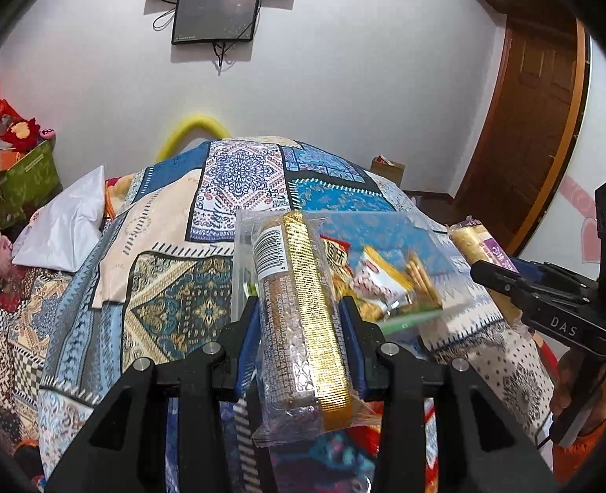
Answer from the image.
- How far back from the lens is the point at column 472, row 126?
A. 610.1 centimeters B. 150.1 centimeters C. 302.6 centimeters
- B
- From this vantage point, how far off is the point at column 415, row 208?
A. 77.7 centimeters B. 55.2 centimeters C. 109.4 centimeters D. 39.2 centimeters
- B
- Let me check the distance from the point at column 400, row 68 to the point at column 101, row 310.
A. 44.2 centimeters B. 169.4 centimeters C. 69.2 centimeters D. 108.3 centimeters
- B
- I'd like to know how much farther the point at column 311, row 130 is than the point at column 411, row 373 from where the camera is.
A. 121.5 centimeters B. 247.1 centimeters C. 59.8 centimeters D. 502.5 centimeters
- A
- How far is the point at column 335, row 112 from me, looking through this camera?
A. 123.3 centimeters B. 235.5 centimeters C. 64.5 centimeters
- A
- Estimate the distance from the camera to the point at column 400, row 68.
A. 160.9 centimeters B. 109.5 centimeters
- B
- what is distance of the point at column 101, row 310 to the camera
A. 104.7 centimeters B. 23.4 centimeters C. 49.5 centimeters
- B
